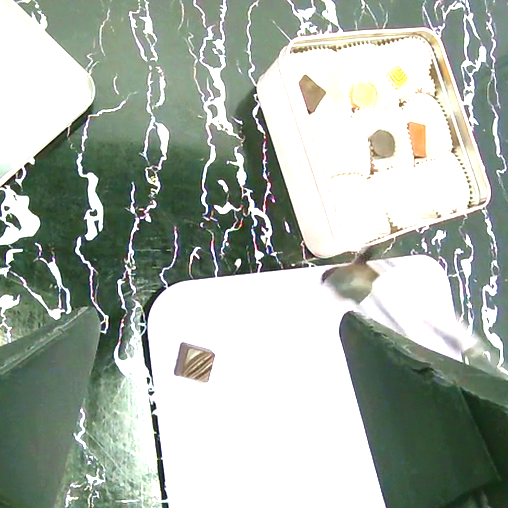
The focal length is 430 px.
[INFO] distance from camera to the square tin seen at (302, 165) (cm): 36.1
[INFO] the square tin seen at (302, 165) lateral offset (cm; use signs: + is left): -6.6
